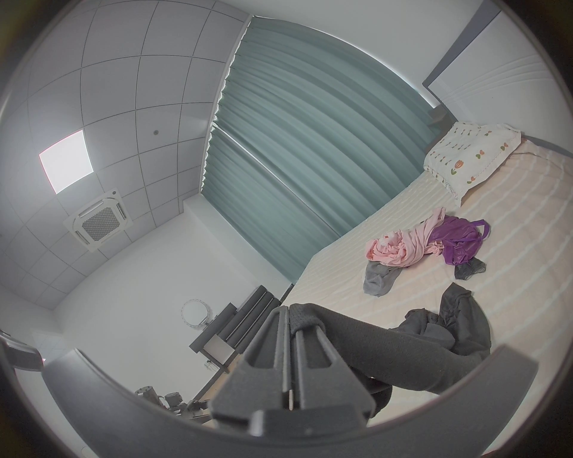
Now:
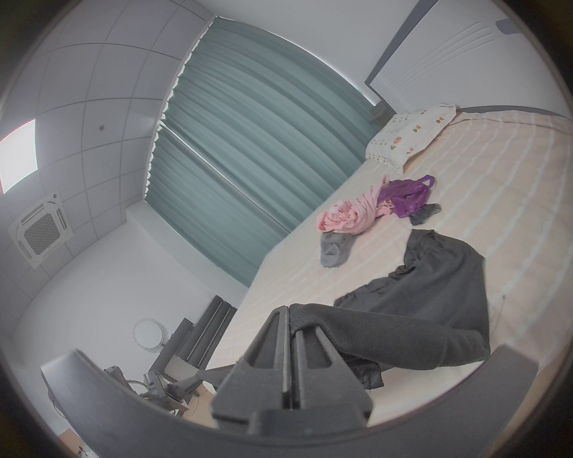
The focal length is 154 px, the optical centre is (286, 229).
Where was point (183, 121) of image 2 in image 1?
[234, 122]
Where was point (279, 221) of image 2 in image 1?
[329, 223]
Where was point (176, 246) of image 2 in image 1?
[228, 237]
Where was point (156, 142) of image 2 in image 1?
[210, 142]
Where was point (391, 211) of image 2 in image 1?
[440, 252]
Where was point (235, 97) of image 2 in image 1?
[285, 98]
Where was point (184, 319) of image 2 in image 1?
[230, 304]
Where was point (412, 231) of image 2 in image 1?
[451, 284]
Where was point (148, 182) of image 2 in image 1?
[204, 178]
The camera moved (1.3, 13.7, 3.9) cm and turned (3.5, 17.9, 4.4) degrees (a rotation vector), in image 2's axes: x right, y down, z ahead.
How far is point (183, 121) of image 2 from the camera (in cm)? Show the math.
Match in image 1: (234, 122)
Lens distortion: too large to triangulate
Depth by eye ≈ 155.7 cm
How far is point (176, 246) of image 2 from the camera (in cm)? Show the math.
Match in image 1: (228, 237)
Lens distortion: too large to triangulate
Depth by eye ≈ 245.1 cm
